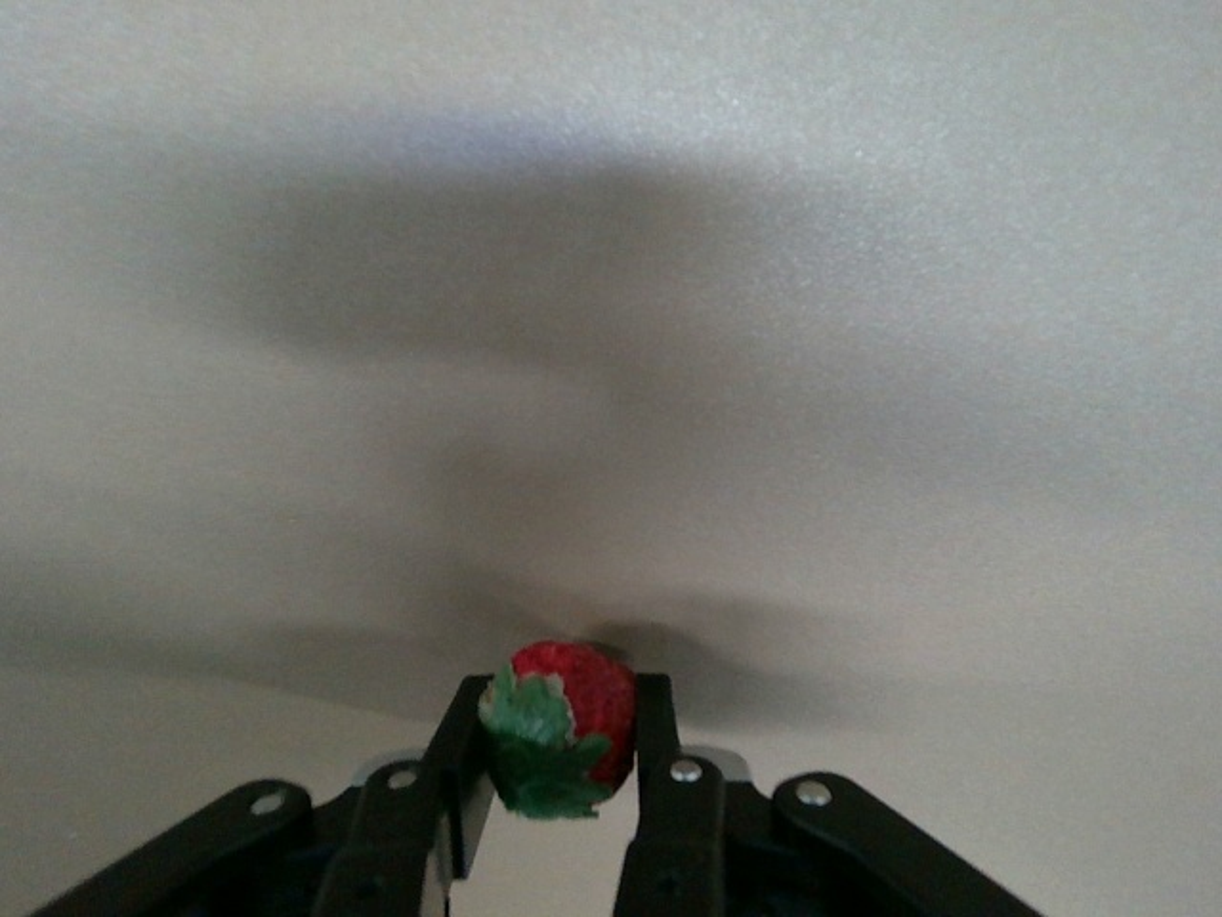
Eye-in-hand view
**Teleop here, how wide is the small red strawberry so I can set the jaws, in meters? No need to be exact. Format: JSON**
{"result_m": 0.03}

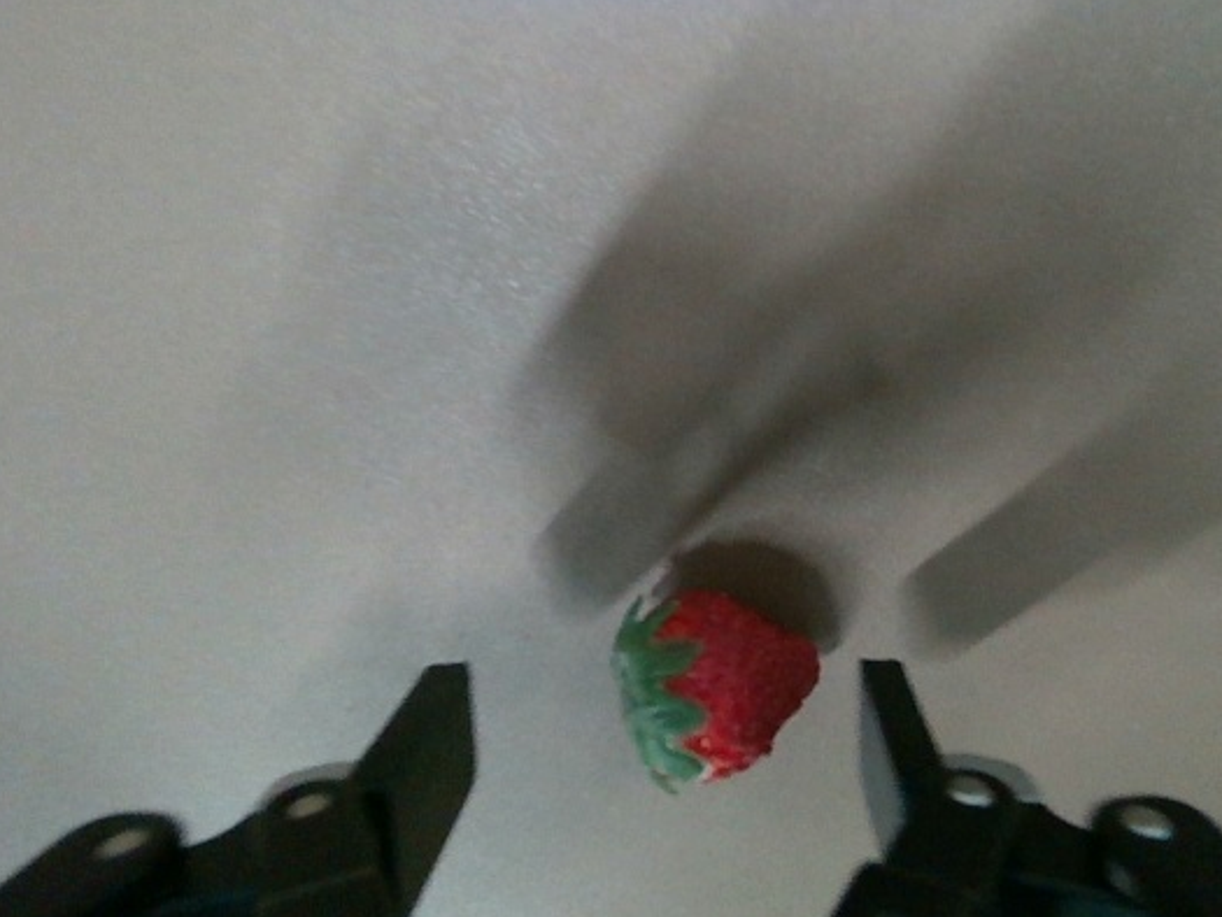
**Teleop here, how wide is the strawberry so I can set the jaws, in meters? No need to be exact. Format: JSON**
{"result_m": 0.04}

